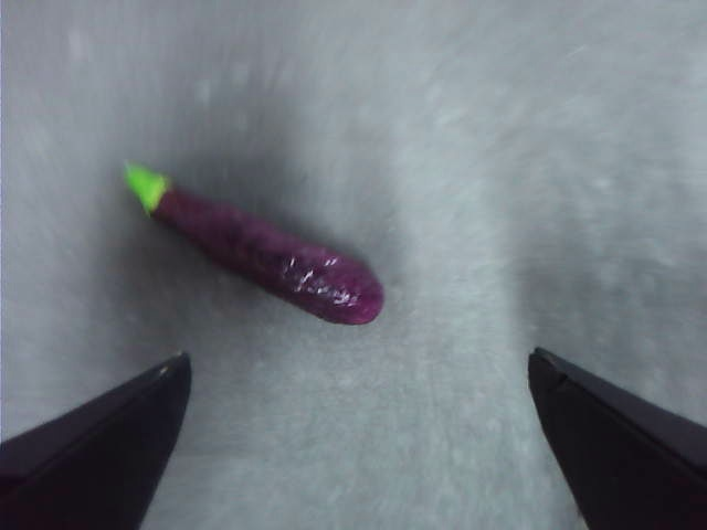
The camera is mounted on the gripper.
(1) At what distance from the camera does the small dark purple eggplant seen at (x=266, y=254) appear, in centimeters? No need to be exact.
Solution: 30 cm
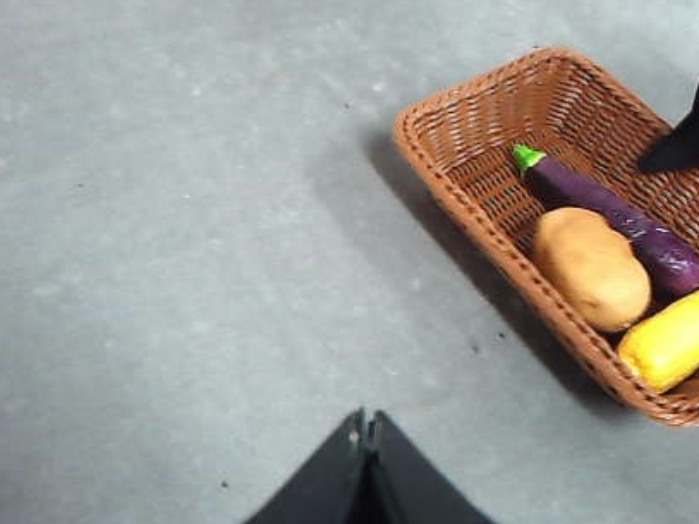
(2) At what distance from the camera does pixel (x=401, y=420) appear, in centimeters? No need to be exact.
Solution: 48 cm
